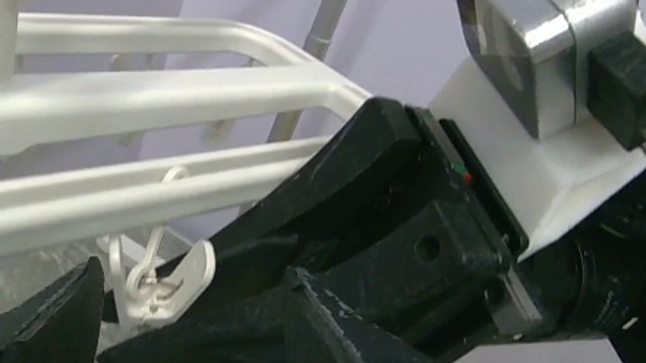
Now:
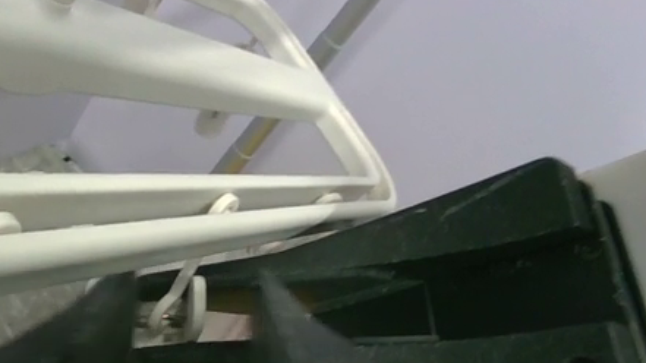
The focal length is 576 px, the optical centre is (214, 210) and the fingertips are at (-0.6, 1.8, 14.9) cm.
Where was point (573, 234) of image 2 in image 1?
[409, 149]
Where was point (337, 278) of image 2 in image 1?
[246, 252]
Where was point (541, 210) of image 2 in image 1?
[373, 138]
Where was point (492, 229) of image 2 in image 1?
[347, 169]
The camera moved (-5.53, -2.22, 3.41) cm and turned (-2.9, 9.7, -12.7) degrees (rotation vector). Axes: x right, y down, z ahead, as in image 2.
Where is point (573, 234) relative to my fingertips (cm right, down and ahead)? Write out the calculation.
Match in image 1: (409, 149)
Lens distortion: small
Without the rotation = (409, 149) rotated by (2.9, -9.7, 12.7) degrees = (318, 155)
Parallax in x = 318 - 573 = -255 px
Pixels from centre = 318 - 214 = 104 px
Depth = (focal length × move right - pixels from centre × move ahead) / parallax = (576 × (-5.53) - 104 × 3.41) / (-255) = (-3185.28 - 354.64) / (-255) = -3539.92 / (-255) = 13.9 cm
Right of the camera = (x - centre x) × depth / focal length = (573 - 214) × 13.9 / 576 = 8.7 cm
Down from the camera = (y - centre y) × depth / focal length = (234 - 210) × 13.9 / 576 = 0.6 cm
From the fingertips = (right, down, depth) - fingertips = (8.7, 0.6, 13.9) - (-0.6, 1.8, 14.9) = (9.3, -1.2, -1.0) cm
Would the fingertips close on that exact spot? no
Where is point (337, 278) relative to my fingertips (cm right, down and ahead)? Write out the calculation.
Match in image 1: (246, 252)
Lens distortion: small
Without the rotation = (246, 252) rotated by (2.9, -9.7, 12.7) degrees = (142, 218)
Parallax in x = 142 - 337 = -195 px
Pixels from centre = 142 - 214 = -72 px
Depth = (focal length × move right - pixels from centre × move ahead) / parallax = (576 × (-5.53) - (-72) × 3.41) / (-195) = (-3185.28 - (-245.52)) / (-195) = -2939.76 / (-195) = 15.1 cm
Right of the camera = (x - centre x) × depth / focal length = (337 - 214) × 15.1 / 576 = 3.2 cm
Down from the camera = (y - centre y) × depth / focal length = (278 - 210) × 15.1 / 576 = 1.8 cm
From the fingertips = (right, down, depth) - fingertips = (3.2, 1.8, 15.1) - (-0.6, 1.8, 14.9) = (3.8, 0.0, 0.2) cm
Would the fingertips close on that exact spot? maybe
